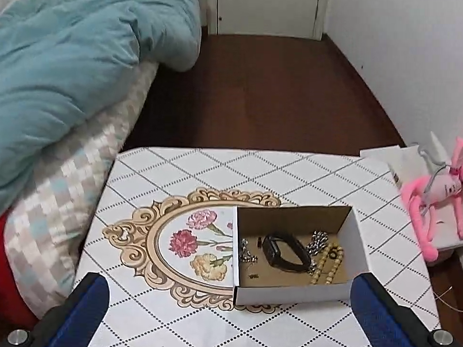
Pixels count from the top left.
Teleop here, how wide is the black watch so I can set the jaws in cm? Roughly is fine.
7

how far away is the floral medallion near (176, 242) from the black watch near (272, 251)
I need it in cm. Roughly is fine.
15

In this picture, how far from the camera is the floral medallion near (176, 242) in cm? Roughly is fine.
44

